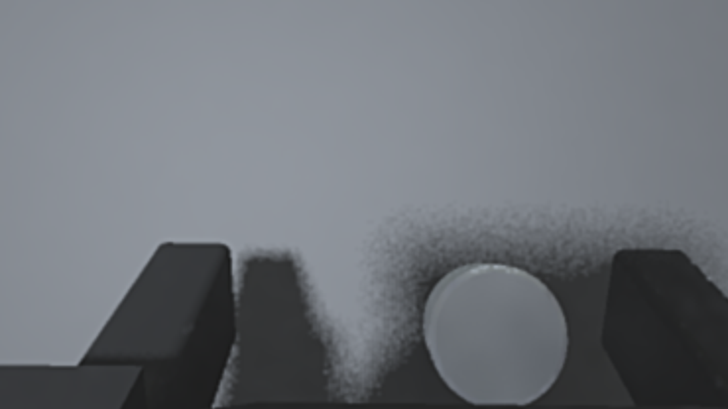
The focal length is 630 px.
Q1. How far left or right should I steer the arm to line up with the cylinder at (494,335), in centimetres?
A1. right by 1.5 cm

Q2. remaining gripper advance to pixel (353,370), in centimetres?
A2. 1.6 cm

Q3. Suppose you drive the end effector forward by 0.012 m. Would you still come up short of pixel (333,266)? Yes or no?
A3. yes

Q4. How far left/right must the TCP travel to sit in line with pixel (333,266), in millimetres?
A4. left by 18 mm

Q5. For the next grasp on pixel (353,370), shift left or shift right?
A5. left

